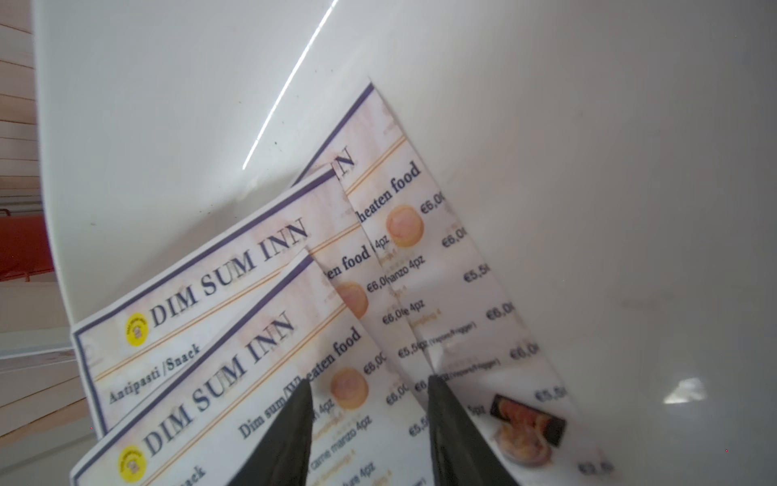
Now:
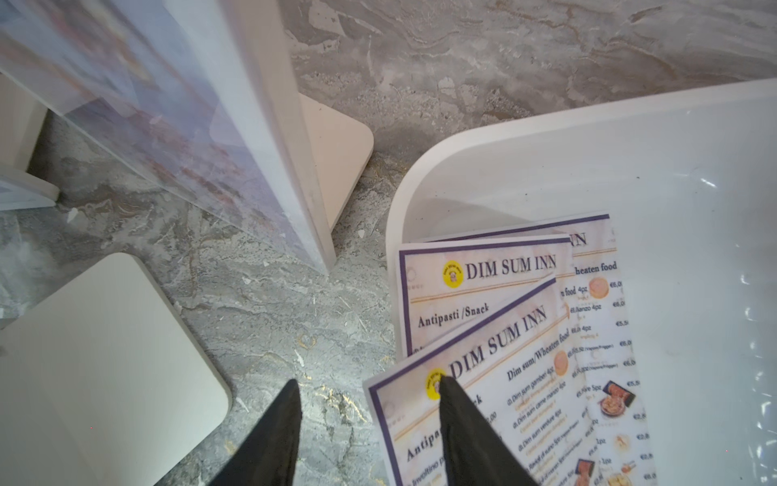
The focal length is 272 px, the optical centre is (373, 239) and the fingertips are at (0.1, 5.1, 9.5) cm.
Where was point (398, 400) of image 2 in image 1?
out of view
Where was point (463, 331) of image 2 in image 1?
[161, 392]
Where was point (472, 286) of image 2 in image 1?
[165, 331]
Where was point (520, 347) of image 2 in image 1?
[252, 388]
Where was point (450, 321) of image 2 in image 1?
[149, 384]
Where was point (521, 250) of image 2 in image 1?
[232, 246]
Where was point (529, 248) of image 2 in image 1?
[246, 237]
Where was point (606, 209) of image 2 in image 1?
[368, 77]
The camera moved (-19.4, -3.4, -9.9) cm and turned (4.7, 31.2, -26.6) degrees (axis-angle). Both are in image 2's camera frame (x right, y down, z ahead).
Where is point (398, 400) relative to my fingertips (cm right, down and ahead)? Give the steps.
Match in image 1: out of view, so can't triangulate
Depth by eye ≈ 11.1 cm
Right of the camera ≈ 1.1 cm
Down from the camera ≈ 6.1 cm
From the fingertips = (right, down, depth) − fingertips = (1.1, 6.1, 11.1) − (0.1, 5.1, 9.5) = (1.0, 1.0, 1.6) cm
Would closing now pinch that exact spot? maybe
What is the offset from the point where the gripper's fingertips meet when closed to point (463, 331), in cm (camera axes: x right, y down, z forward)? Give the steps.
Match in image 1: (161, 392)
Lens distortion: small
Without the rotation = (161, 392) rotated by (-4.7, -31.2, 26.6) degrees = (-606, 319)
Parallax in x = -606 − 463 = -1069 px
Pixels from centre = -606 − 373 = -979 px
Depth = (focal length × move right − pixels from centre × move ahead) / parallax = (272 × (-19.4) − (-979) × (-9.9)) / (-1069) = (-5276.8 − 9692.1) / (-1069) = -14968.9 / (-1069) = 14.0 cm
Right of the camera ≈ 4.7 cm
Down from the camera ≈ 4.4 cm
From the fingertips = (right, down, depth) − fingertips = (4.7, 4.4, 14.0) − (0.1, 5.1, 9.5) = (4.6, -0.7, 4.5) cm
Would closing now pinch that exact spot? no
